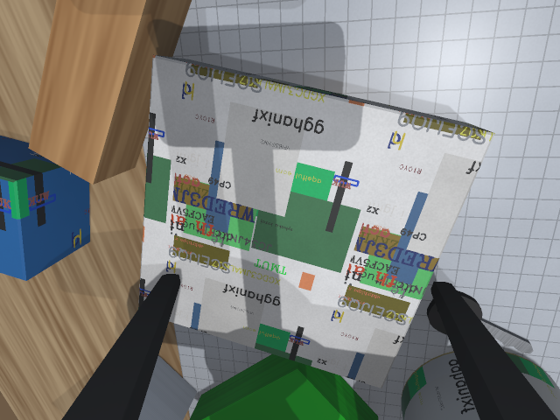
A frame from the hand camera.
Quick one: depth of pixel (x=116, y=183)?
Answer: 176 mm.
The block near (x=101, y=82) — depth?
Answer: 127 mm or so.
what depth is the box near (x=297, y=213) at
Answer: Estimated at 130 mm.
Which is farther away in this picture, pixel (x=344, y=117) or the key near (x=493, y=328)?
Answer: That would be the key near (x=493, y=328).
Who is nearer to the camera, pixel (x=144, y=80) or pixel (x=345, y=129)?
Answer: Pixel (x=345, y=129) is in front.
Find out if pixel (x=137, y=233) is farther than 400 mm from the camera
Answer: no
Estimate depth: pixel (x=292, y=148).
Answer: Close to 122 mm.
